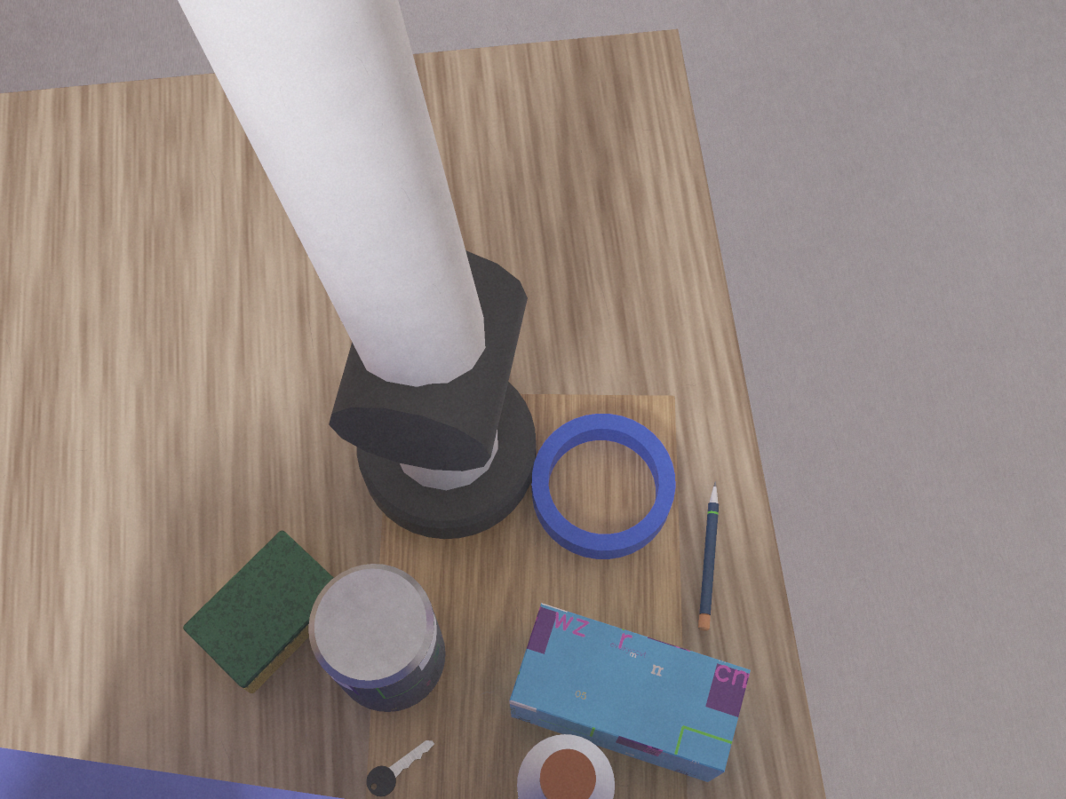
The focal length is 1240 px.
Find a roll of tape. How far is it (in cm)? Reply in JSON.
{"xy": [620, 435], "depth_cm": 87.2}
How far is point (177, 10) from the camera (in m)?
1.962
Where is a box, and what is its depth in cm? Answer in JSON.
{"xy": [629, 693], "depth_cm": 74.8}
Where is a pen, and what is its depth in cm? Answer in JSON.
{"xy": [709, 561], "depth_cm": 84.9}
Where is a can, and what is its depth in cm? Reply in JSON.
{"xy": [377, 636], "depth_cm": 72.7}
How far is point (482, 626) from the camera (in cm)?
83.9
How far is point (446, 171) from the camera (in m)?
0.971
